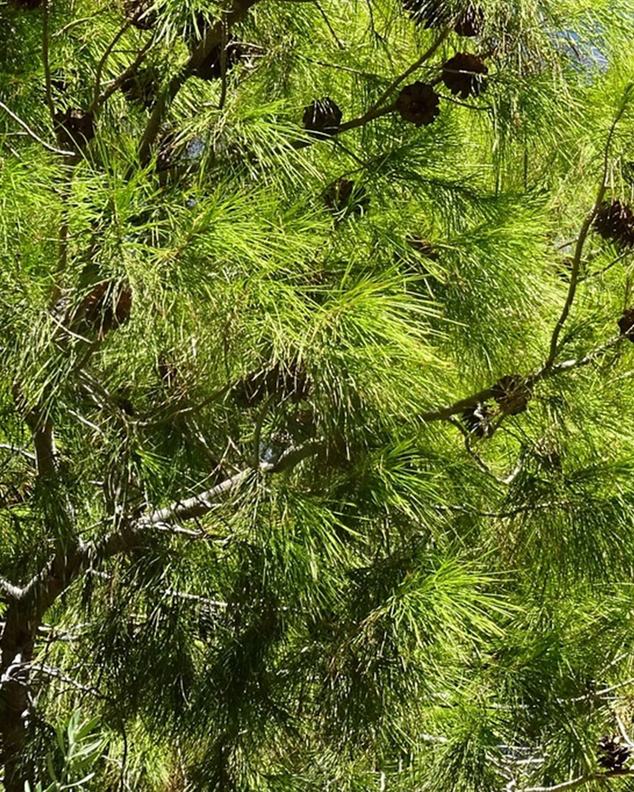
the pine cone on branch at 106,307 width, estimated (metres):
0.06
the thick tree branch at 585,234 → the pine cone on branch at 106,307 length (metres):
0.64
camera range to the bare branch at 223,487 (metres):
2.55
